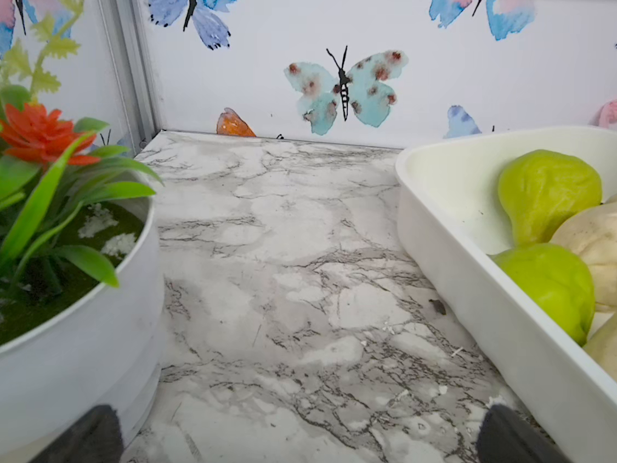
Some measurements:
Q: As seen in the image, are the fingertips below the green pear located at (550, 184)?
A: Yes.
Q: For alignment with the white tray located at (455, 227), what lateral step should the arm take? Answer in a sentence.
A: Lining my fingers up with the white tray located at (455, 227) takes a sideways move of 3.8in right.
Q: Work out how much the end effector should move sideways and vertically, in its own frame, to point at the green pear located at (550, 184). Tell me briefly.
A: Move 7.8in right and 1.0in down.
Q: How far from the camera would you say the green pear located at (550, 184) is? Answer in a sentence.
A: By my estimate, the green pear located at (550, 184) is 11.2in from the camera.
